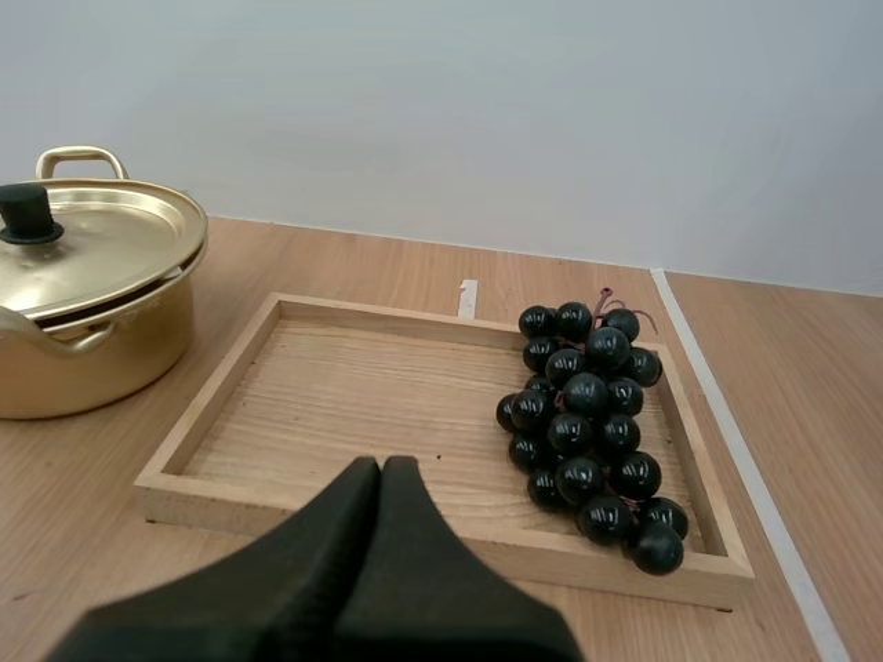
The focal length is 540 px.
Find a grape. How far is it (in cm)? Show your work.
Location: (587, 426)
Edges: (551, 425), (589, 444)
Size in the image = √((589 − 551)² + (444 − 425)²) = 42 px
Real size ≈ 1.8 cm
Depth = focal length × real size / size in the image = 540 × 1.8 / 42 = 23.1 cm
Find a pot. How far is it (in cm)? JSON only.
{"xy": [83, 297], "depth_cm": 24.5}
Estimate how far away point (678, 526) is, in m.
0.220
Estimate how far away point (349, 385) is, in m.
0.310
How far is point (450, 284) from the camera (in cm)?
42.8
